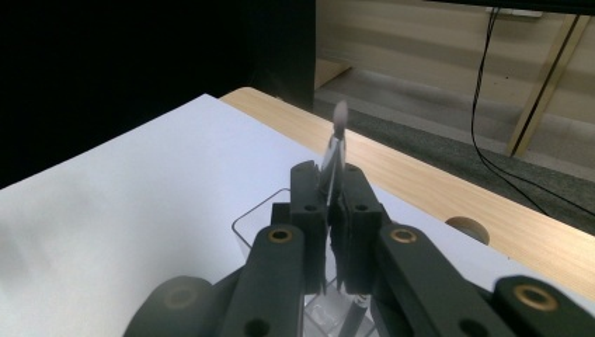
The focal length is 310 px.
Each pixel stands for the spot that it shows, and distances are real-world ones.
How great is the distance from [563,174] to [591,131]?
27.1 centimetres

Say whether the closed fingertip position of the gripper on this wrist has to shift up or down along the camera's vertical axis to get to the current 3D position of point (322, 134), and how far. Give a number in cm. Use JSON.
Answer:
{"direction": "up", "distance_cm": 6.5}

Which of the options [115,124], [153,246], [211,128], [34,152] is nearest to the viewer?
[153,246]

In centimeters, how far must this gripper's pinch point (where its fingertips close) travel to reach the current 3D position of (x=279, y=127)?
46.2

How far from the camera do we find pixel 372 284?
79 mm

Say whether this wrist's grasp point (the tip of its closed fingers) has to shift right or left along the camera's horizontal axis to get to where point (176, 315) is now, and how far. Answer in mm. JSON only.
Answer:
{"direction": "left", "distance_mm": 29}

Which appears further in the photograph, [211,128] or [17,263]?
[211,128]

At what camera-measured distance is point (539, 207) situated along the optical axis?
1.16 m

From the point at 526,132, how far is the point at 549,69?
0.28 metres

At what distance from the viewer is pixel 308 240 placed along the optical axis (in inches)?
3.13

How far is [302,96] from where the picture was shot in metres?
1.45

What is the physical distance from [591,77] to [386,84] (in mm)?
1008

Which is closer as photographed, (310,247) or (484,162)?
(310,247)

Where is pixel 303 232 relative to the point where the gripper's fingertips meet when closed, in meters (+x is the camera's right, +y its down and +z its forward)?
(-0.007, 0.010, -0.033)

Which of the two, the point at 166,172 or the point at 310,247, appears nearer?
the point at 310,247

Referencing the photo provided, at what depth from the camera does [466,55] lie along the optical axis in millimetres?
1232

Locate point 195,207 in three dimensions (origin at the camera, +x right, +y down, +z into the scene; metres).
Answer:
(-0.134, 0.052, 0.404)

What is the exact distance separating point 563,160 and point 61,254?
1686 millimetres

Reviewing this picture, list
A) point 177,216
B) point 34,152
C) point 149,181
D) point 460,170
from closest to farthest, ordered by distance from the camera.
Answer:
point 177,216
point 149,181
point 34,152
point 460,170

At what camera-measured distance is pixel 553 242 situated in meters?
0.34

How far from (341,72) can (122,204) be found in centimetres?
184.5

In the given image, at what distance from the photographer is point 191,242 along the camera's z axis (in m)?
0.36

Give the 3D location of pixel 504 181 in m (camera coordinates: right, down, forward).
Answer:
(0.871, 0.060, 1.271)

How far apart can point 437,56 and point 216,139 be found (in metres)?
1.17

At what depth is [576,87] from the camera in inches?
42.08

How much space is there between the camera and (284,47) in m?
1.22

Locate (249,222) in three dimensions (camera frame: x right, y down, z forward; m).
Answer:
(-0.040, 0.046, 0.257)
